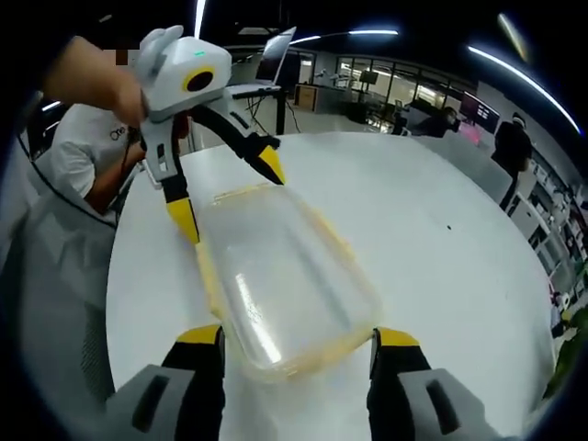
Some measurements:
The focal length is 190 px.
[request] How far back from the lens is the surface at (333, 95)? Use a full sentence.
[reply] The surface at (333, 95) appears at a camera distance of 3789 mm.
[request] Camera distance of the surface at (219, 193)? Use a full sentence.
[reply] From the viewpoint of this photo, the surface at (219, 193) is 316 mm away.
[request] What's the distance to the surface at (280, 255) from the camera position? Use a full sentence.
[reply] The estimated depth of the surface at (280, 255) from the camera is 212 mm.
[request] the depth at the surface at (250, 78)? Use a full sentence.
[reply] The camera's distance to the surface at (250, 78) comes out to 4055 mm.
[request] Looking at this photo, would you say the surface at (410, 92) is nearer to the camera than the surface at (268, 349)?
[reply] No.
